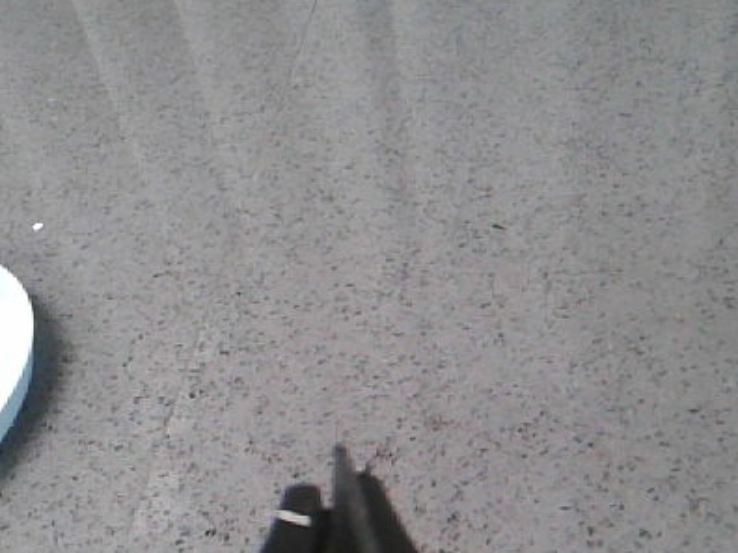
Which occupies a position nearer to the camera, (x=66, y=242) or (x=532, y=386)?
(x=532, y=386)

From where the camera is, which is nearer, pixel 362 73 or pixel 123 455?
pixel 123 455

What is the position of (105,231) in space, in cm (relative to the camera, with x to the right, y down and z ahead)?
(-13.1, -2.2, 45.0)

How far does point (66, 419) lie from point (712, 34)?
39.3cm

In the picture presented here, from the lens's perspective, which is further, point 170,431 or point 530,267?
point 530,267

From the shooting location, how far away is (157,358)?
370mm

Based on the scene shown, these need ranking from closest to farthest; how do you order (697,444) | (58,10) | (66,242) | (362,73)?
(697,444) → (66,242) → (362,73) → (58,10)

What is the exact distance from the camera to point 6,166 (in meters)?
0.52

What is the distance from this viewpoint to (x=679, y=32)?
20.52 inches

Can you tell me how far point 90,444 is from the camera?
33.8cm

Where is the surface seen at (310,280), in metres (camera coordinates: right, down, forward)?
(-0.025, 0.002, 0.396)

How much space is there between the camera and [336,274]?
39.7 centimetres

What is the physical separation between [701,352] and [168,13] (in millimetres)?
472

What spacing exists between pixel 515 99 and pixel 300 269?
0.544 ft

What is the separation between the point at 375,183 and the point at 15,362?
0.615 feet

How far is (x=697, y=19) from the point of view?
532 mm

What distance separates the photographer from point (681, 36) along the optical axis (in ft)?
1.70

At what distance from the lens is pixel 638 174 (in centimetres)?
42.4

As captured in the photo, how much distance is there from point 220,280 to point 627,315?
172 mm

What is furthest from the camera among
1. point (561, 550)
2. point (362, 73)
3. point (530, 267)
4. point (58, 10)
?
point (58, 10)

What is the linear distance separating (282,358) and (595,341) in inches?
4.68

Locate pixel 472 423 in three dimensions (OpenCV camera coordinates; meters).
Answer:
(0.036, 0.051, 0.321)

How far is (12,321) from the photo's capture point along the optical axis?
1.236ft
